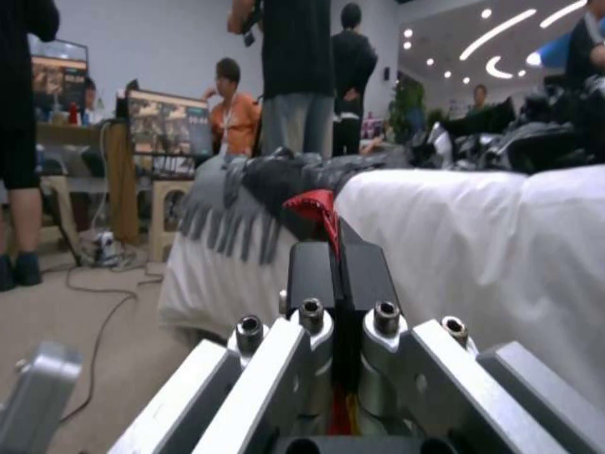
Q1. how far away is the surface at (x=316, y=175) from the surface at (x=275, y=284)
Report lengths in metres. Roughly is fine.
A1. 0.19 metres.

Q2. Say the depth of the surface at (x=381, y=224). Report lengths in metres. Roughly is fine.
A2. 0.44 metres.

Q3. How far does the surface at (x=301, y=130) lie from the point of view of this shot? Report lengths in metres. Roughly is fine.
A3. 1.14 metres.

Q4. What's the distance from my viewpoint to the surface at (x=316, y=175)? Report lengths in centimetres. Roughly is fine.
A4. 56 centimetres.

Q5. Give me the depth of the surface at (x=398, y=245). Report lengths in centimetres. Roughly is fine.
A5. 42 centimetres.

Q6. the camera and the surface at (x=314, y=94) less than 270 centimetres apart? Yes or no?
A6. Yes.

